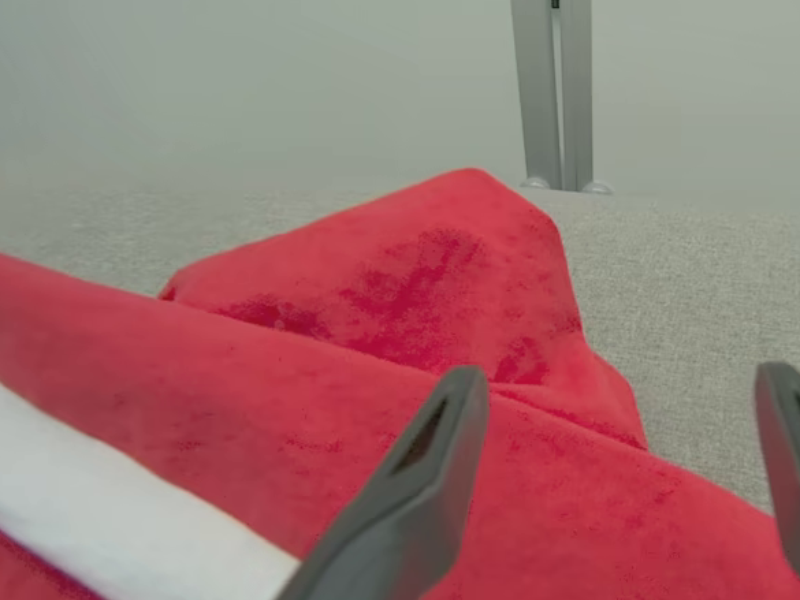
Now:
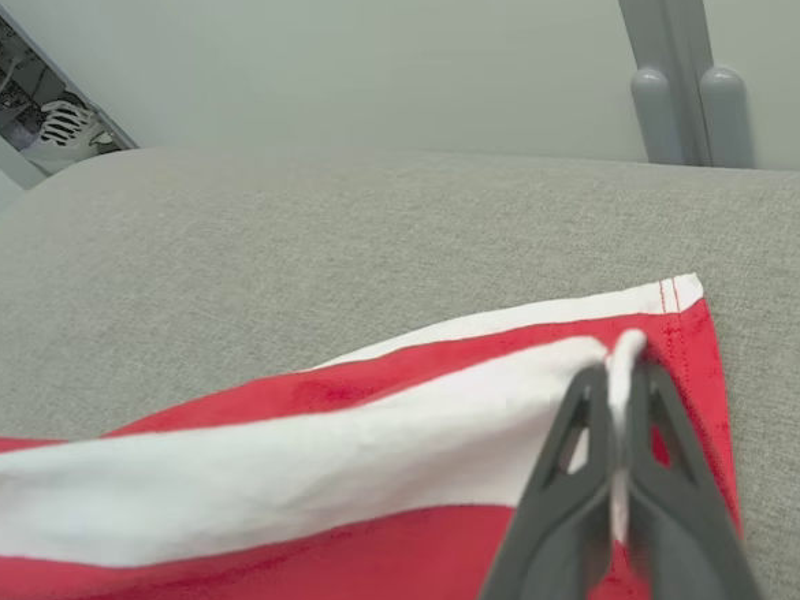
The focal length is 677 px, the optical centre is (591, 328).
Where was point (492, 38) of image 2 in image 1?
[399, 136]
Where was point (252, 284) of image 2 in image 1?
[242, 220]
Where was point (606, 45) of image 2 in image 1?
[503, 153]
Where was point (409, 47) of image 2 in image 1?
[311, 134]
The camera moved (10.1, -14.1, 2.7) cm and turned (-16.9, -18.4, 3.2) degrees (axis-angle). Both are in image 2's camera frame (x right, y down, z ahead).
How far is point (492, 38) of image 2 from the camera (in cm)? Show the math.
Same point in image 1: (399, 136)
Lens distortion: small
With the camera's turn undone = (399, 136) rotated by (16.9, 18.4, -3.2) degrees = (595, -87)
Parallax in y = -87 - 38 = -125 px
Pixels from centre = -87 - 328 = -415 px
Depth = (focal length * move down - pixels from centre * move ahead) / parallax = (677 * (-14.1) - (-415) * 2.7) / (-125) = (-9545.7 - (-1120.5)) / (-125) = -8425.2 / (-125) = 67.4 cm
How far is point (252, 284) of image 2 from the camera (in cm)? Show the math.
Same point in image 1: (242, 220)
Lens distortion: small
With the camera's turn undone = (242, 220) rotated by (16.9, 18.4, -3.2) degrees = (458, 36)
Parallax in y = 36 - 284 = -248 px
Pixels from centre = 36 - 328 = -292 px
Depth = (focal length * move down - pixels from centre * move ahead) / parallax = (677 * (-14.1) - (-292) * 2.7) / (-248) = (-9545.7 - (-788.4)) / (-248) = -8757.3 / (-248) = 35.3 cm
